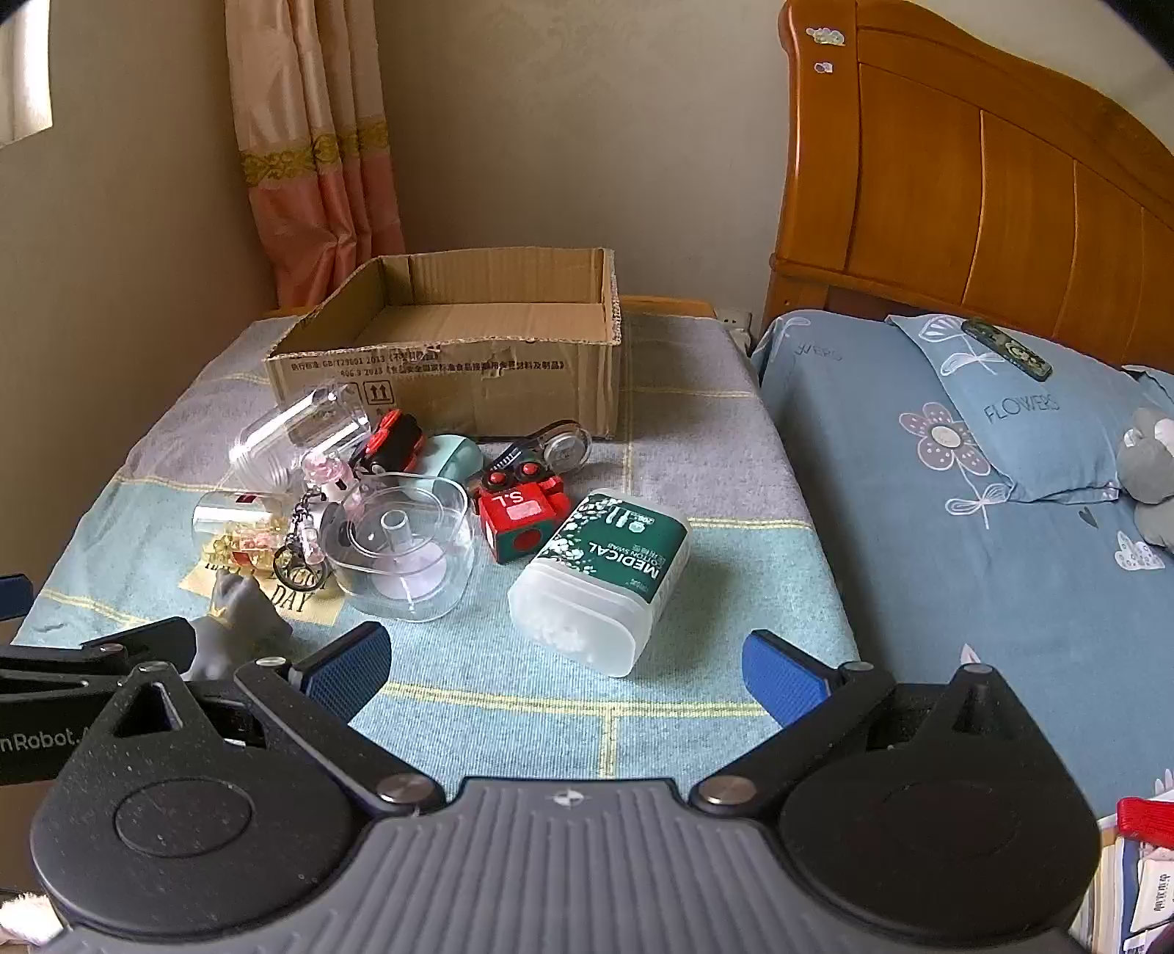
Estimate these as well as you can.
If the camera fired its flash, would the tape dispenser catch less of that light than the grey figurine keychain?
Yes

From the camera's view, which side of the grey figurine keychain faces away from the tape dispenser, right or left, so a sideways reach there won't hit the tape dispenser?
Left

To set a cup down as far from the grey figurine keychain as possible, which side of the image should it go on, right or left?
Right

